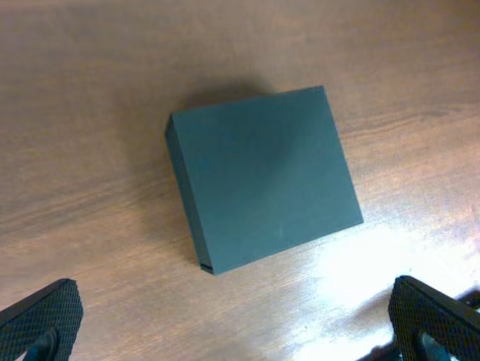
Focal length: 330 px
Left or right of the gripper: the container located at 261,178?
The lateral correction needed for the container located at 261,178 is to the right.

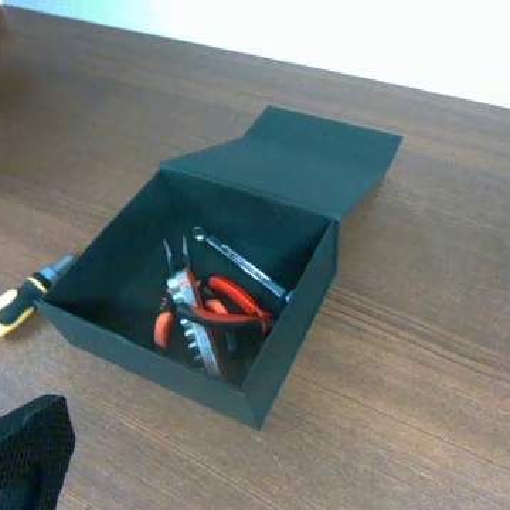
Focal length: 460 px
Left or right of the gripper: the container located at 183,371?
The lateral correction needed for the container located at 183,371 is to the left.

